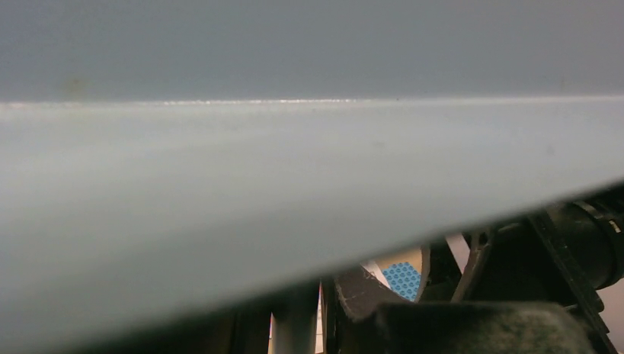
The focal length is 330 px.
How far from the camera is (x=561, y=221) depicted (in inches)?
7.17

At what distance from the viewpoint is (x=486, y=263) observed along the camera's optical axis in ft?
0.50

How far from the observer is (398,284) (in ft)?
2.08

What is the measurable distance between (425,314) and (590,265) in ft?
0.68

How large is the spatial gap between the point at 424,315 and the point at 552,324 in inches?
0.50

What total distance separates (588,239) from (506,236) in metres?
0.07

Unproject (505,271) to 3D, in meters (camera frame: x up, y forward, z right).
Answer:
(-0.045, 0.152, 0.091)

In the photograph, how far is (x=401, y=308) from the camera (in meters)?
0.04

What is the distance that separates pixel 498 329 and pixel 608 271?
0.21 m

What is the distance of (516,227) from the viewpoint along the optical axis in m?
0.15

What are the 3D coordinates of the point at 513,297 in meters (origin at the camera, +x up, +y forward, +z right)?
(-0.056, 0.150, 0.094)

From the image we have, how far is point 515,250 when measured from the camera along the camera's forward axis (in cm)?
15.2

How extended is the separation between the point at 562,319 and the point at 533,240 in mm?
139

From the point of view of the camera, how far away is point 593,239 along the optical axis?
0.18 m

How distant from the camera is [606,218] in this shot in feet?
0.60

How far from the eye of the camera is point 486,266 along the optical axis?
15.2 cm

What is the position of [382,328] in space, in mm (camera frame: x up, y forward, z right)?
(-19, 41, 9)
